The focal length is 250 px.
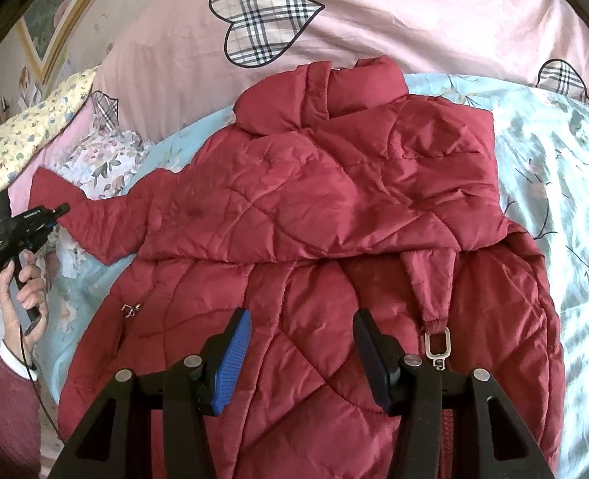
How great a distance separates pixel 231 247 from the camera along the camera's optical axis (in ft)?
0.732

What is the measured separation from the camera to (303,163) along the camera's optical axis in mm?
235

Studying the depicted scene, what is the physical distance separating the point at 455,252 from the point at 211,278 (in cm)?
20.9

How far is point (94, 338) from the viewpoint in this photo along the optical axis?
221mm

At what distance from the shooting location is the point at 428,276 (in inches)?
5.68

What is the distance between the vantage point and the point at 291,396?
13.8cm

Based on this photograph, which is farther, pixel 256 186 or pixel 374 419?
pixel 256 186

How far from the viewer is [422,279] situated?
145 millimetres

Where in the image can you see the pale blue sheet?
(555, 183)

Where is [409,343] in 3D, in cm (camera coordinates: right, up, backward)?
(7.2, -6.4, -13.3)

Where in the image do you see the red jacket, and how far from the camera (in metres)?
(318,223), 0.194 metres

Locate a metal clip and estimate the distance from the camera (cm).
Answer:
(436, 345), 12.5 cm

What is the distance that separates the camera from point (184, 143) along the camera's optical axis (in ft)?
1.605

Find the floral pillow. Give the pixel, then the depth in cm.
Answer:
(102, 159), 51.0 cm

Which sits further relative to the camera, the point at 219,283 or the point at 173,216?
the point at 173,216

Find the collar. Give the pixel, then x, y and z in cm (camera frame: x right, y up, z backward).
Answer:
(318, 90), at (3.2, 20.5, -29.6)

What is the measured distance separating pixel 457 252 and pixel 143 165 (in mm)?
701

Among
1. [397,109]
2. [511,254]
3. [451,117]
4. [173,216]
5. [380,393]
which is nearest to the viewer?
[380,393]

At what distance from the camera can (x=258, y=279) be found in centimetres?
21.2

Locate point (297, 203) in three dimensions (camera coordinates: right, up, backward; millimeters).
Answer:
(2, 30, -209)

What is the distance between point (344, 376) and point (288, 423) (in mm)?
48

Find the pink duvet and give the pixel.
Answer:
[414,18]

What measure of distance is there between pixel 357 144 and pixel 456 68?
0.963 ft
